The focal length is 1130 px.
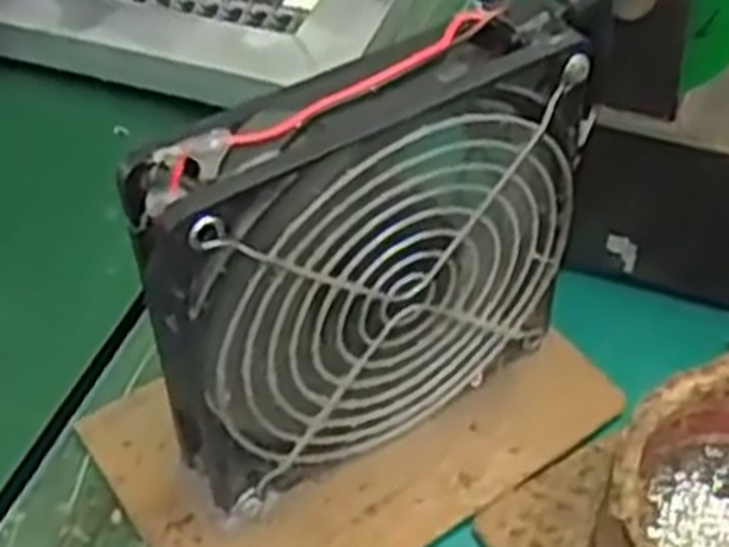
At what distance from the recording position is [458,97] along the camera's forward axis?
268 millimetres

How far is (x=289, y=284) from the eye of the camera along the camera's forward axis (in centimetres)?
26.7

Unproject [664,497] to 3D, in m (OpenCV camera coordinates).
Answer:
(0.088, 0.066, 0.326)

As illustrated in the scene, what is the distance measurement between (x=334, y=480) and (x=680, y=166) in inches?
5.64

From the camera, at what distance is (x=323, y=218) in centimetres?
26.0

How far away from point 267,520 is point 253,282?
3.64 inches

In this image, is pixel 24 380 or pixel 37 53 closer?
pixel 24 380

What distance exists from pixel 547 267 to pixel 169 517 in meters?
0.131

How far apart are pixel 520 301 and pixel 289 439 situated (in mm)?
81

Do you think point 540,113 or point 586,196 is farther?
point 586,196

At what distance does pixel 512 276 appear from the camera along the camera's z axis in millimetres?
323

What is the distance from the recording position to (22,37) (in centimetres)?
47.2

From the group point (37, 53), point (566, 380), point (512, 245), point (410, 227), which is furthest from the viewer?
point (37, 53)

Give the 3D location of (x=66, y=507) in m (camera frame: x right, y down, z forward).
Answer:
(-0.086, 0.068, 0.335)

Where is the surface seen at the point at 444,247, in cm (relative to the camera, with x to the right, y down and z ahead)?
(2.1, -0.7, 29.6)

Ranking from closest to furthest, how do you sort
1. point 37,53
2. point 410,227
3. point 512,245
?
point 410,227, point 512,245, point 37,53

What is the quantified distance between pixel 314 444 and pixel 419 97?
0.109 metres

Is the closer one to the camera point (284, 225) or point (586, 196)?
point (284, 225)

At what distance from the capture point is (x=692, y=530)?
0.314m

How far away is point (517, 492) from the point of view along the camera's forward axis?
329 millimetres

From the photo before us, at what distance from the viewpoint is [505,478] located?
334 mm

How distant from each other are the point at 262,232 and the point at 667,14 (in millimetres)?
144

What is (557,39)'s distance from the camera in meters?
0.279
